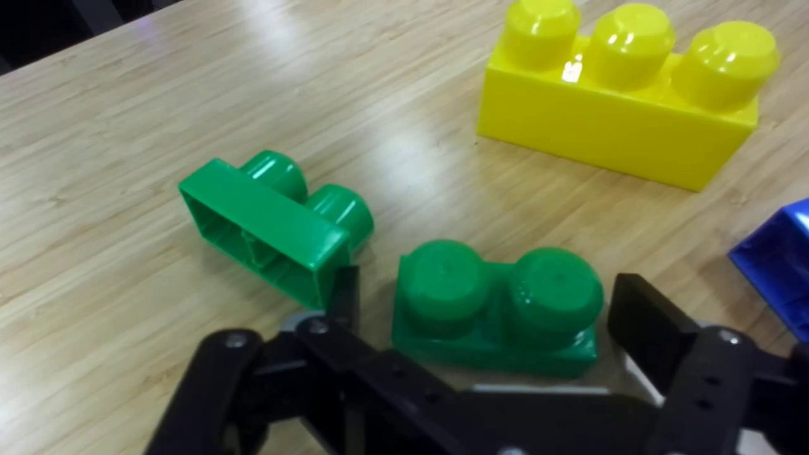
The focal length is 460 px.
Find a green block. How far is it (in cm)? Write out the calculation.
Position in the image: (496, 315)
Opposite edges: (492, 370), (502, 263)
Span in pixels = √((502 − 492)² + (370 − 263)²) = 107 px
True span ≈ 3.3 cm
Distance = focal length × true span ÷ span in pixels = 460 × 3.3 ÷ 107 = 14.2 cm
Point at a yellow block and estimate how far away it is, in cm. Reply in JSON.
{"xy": [615, 126], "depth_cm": 17.5}
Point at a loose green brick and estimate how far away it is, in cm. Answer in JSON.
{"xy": [272, 220], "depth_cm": 15.0}
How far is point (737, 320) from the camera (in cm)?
15.7
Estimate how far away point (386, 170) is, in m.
0.197
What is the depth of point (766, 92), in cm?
21.4
